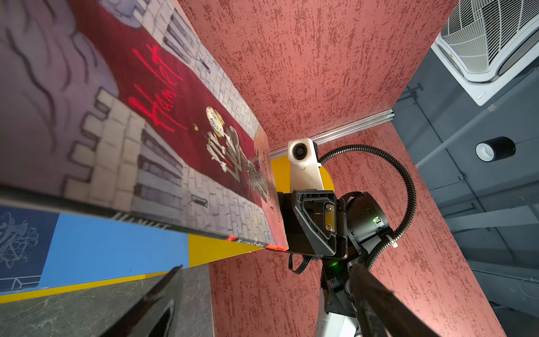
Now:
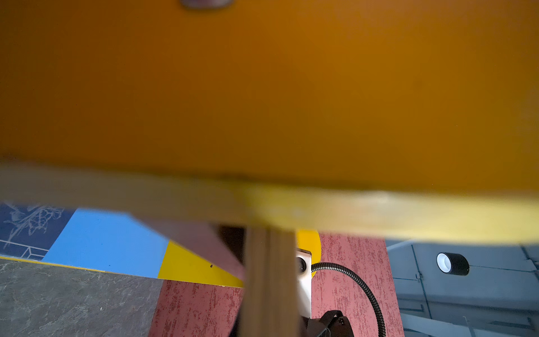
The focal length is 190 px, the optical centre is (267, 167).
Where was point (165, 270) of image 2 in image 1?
[194, 257]
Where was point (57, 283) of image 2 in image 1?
[104, 300]
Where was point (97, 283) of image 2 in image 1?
[143, 289]
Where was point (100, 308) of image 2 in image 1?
hidden
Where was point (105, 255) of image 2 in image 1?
[121, 263]
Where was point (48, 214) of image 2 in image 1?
[21, 244]
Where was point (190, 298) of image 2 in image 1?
[237, 274]
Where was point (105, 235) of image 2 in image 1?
[113, 246]
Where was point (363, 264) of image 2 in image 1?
[391, 184]
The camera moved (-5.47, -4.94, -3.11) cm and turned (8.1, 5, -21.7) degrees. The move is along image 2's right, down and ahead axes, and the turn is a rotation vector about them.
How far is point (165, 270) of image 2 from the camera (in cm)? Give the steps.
In image 1: (194, 257)
Lens distortion: small, but non-square pixels can throw off triangulation
Depth by eye ≈ 46.8 cm
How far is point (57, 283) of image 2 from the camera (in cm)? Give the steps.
In image 1: (104, 300)
Lens distortion: small, but non-square pixels can throw off triangulation
Depth by eye ≈ 37.4 cm
